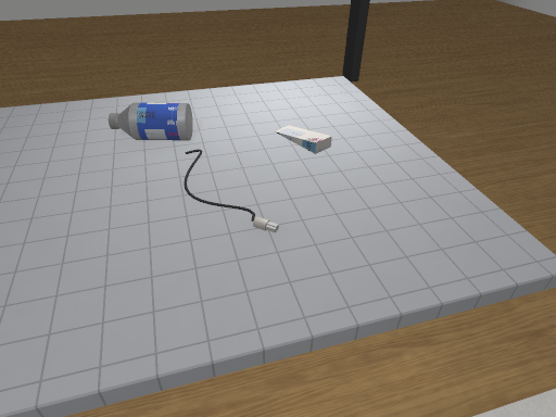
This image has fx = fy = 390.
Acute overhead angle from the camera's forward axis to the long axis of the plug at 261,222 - 65 deg
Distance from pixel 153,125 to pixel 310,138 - 11 in
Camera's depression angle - 38 deg
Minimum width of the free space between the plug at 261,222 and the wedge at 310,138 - 9 in
